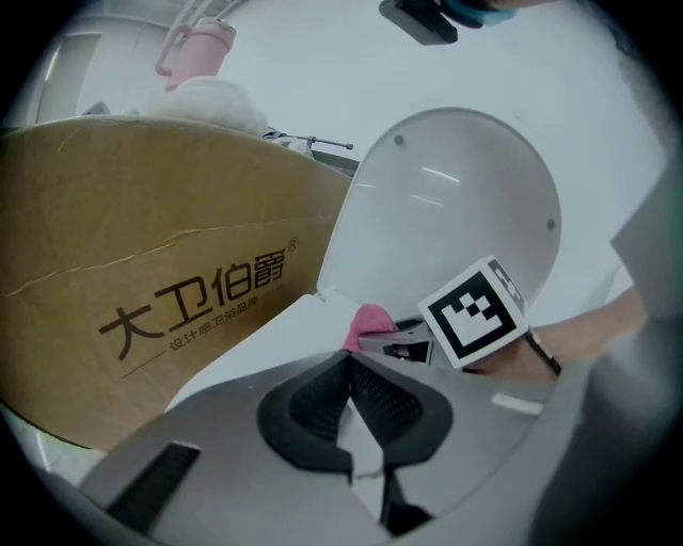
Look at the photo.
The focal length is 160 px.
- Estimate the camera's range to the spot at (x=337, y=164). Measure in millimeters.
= 472
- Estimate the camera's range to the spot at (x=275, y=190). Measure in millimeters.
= 240
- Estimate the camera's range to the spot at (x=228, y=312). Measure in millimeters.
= 265
